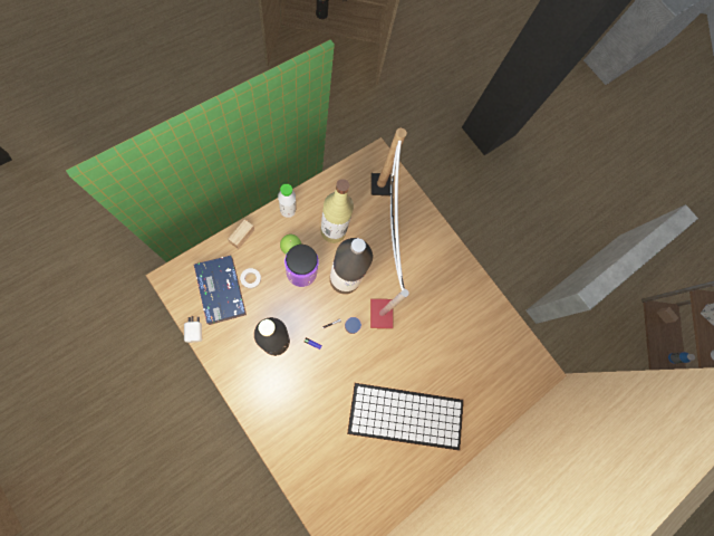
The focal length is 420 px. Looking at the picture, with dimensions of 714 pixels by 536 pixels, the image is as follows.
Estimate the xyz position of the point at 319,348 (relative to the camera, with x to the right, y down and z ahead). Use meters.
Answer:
(-0.100, 0.217, 1.141)

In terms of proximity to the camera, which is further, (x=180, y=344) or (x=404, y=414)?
(x=180, y=344)

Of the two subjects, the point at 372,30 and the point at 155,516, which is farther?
the point at 372,30

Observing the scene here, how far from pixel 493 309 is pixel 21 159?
7.656 feet

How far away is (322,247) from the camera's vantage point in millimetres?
1229

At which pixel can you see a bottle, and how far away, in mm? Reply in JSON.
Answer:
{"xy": [270, 338], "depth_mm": 914}

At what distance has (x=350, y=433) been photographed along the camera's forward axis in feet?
3.586

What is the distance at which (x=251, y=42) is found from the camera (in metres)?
2.449

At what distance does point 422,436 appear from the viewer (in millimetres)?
1110

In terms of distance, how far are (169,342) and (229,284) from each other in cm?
103.8

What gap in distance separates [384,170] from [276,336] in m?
0.562

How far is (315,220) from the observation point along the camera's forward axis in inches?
49.12

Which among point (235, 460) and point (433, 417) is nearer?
point (433, 417)

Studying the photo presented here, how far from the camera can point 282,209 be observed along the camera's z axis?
119.2 cm

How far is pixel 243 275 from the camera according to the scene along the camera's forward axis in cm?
116.1

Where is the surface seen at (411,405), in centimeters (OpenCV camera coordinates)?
(14.4, 36.5, 112.7)

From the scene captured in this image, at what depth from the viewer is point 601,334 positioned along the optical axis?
224.5cm

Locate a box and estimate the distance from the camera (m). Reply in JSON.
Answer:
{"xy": [220, 289], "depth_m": 1.123}

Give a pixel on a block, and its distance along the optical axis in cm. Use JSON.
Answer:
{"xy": [241, 233], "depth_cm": 116.8}

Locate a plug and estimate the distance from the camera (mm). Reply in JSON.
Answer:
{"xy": [193, 331], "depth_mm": 1082}

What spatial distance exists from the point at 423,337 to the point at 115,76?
2216 millimetres
